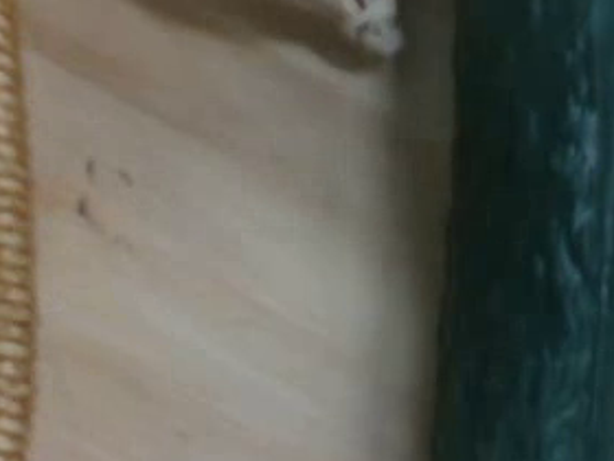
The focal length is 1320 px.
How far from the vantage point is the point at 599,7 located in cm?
24.2

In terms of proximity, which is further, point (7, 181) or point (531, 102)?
point (531, 102)

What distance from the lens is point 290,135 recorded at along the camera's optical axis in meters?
0.277

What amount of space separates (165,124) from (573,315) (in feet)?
0.313

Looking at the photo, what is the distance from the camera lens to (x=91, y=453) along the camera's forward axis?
0.272 meters

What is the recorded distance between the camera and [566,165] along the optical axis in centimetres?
23.8

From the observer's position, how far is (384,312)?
273 mm

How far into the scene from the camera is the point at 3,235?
7.92 inches

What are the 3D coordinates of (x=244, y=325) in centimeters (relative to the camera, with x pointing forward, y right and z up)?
(27.4, -1.3, -2.0)

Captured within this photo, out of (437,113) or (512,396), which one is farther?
(437,113)

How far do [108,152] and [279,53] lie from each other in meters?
0.041

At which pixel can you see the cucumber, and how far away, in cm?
(544, 238), 23.9 cm

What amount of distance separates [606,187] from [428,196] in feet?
0.153

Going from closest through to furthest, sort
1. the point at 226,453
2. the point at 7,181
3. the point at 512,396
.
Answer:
1. the point at 7,181
2. the point at 512,396
3. the point at 226,453

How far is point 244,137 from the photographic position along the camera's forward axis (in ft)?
0.910

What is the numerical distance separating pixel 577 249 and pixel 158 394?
92 millimetres

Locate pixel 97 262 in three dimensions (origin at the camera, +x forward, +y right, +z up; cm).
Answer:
(27.6, -4.3, -0.7)

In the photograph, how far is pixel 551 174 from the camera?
0.239 meters
